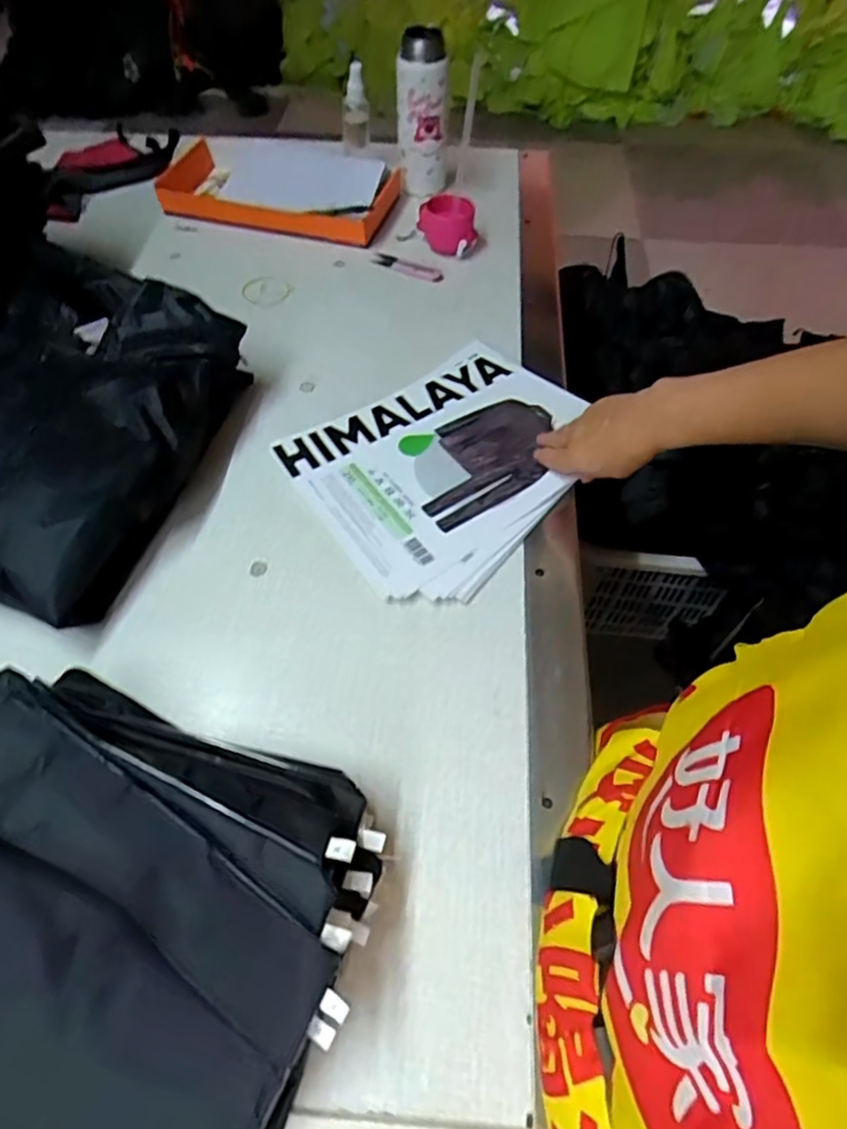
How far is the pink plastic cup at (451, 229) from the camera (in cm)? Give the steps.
Edge pixels: (447, 191), (447, 257)
True span ≈ 8.8 cm
Span in pixels = 257 − 191 = 66 px
Focal length ≈ 630 px
Distance from the camera = focal length × true span ÷ span in pixels = 630 × 8.8 ÷ 66 = 84.0 cm
